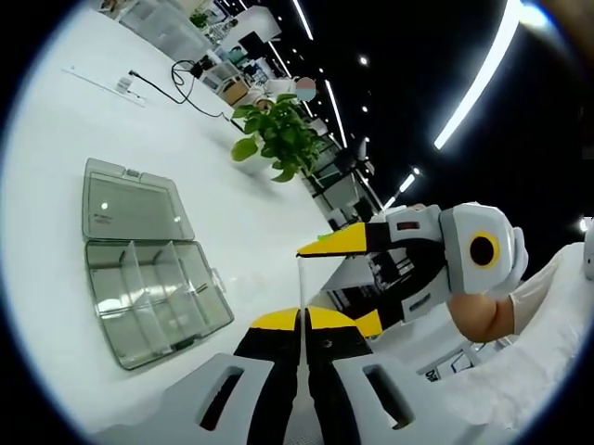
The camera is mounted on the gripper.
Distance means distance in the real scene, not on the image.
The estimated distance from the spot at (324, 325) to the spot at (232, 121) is 106 cm.
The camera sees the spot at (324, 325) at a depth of 8 cm.
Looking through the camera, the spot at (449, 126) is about 178 cm away.
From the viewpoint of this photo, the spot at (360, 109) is 417 cm away.
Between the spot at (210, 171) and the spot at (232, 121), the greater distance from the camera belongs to the spot at (232, 121).
